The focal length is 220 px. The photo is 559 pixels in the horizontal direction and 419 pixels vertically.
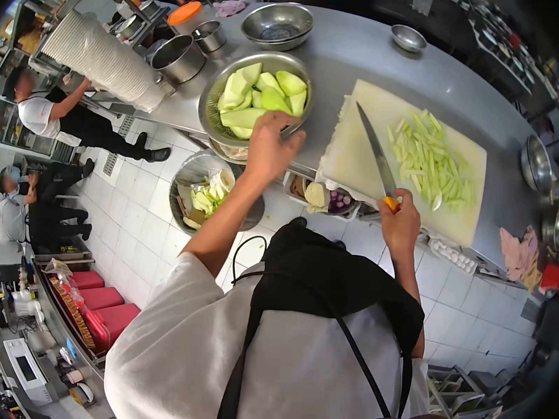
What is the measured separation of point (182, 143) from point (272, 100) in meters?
1.462

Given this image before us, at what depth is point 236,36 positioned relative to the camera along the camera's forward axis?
1.999ft

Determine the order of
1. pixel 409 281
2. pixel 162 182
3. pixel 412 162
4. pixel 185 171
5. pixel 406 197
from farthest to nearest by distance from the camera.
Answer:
pixel 162 182 > pixel 185 171 > pixel 412 162 > pixel 406 197 > pixel 409 281

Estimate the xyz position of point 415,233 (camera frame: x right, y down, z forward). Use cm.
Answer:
(25.7, 4.3, 34.3)

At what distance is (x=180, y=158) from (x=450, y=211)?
1815mm

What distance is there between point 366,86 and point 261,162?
401 millimetres

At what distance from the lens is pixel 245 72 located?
48.2cm

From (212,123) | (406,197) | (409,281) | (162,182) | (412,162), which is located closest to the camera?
(409,281)

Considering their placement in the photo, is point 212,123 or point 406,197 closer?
point 406,197

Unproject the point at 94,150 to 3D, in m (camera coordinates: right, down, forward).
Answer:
(-2.285, -0.757, 1.855)

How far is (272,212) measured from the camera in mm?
1412

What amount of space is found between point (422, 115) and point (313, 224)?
973 mm

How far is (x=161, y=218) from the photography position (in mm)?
1570

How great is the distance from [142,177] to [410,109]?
1.956 m

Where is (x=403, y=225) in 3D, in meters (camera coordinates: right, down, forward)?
(0.222, 0.027, 0.334)

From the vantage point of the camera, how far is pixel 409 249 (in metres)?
0.331

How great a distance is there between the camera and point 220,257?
0.366 meters

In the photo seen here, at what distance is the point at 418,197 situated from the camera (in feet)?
1.434

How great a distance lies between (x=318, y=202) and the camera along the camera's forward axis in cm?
101.0

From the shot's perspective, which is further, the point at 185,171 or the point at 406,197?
the point at 185,171

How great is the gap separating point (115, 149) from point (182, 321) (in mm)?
1729

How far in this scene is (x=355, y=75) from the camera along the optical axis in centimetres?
49.9

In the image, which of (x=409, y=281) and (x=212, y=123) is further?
(x=212, y=123)
